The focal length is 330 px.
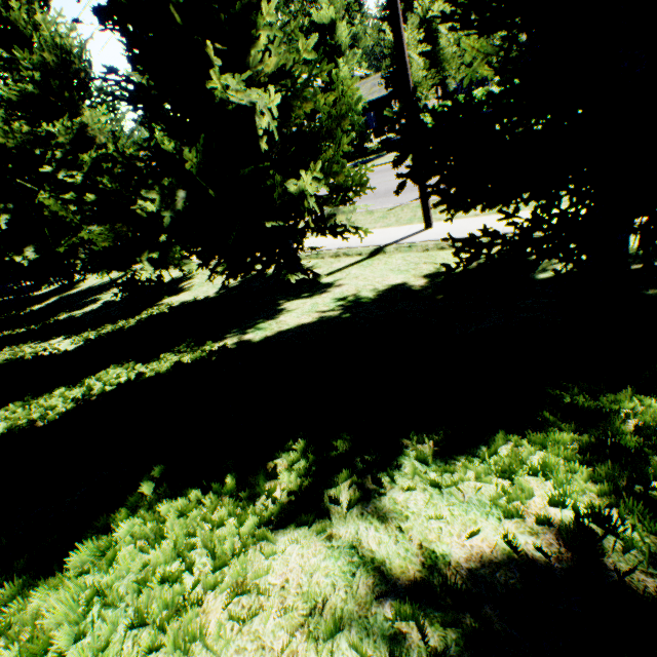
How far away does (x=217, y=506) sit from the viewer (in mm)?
2072

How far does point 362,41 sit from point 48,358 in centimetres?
9967

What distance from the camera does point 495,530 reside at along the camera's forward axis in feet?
5.22

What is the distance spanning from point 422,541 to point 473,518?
0.30 meters

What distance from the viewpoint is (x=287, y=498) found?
205cm

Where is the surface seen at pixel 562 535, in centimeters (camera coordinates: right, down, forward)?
(104, 92, 146)

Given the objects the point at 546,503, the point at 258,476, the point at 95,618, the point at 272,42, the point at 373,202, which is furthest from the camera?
the point at 373,202

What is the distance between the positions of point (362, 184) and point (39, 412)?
683 centimetres

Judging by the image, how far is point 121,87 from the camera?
522 centimetres

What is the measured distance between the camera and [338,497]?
192 cm

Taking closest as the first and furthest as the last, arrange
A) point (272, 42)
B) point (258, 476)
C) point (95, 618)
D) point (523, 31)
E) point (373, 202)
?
1. point (95, 618)
2. point (258, 476)
3. point (523, 31)
4. point (272, 42)
5. point (373, 202)

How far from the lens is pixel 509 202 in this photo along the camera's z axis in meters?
3.99

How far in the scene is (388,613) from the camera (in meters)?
1.29

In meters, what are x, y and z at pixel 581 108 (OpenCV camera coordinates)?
(2.13, -1.86, 2.77)

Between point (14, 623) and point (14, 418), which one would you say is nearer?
point (14, 623)

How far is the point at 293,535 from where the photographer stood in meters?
1.65

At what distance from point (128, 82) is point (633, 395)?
27.1 feet

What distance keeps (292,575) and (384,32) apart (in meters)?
80.9

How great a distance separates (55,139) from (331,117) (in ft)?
23.9

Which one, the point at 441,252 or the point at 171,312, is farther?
the point at 171,312

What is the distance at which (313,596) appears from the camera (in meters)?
1.39

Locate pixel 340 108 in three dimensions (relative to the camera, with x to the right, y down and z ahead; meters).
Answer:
(0.21, -3.83, 5.71)

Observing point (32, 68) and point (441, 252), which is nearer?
point (441, 252)
